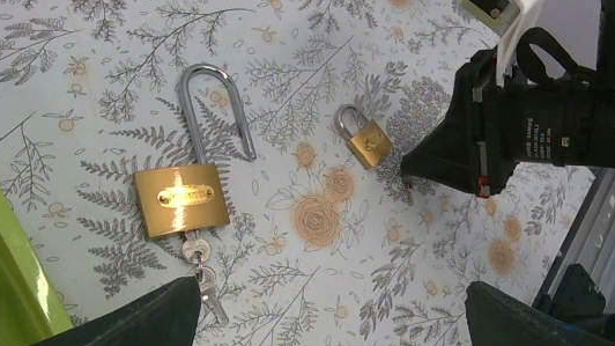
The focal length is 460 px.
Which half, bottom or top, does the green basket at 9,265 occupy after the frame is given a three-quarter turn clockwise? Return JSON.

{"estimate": "bottom"}

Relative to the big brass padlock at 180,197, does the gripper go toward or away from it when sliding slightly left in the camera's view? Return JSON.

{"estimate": "toward"}

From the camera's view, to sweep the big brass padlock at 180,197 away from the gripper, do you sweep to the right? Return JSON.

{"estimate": "no"}

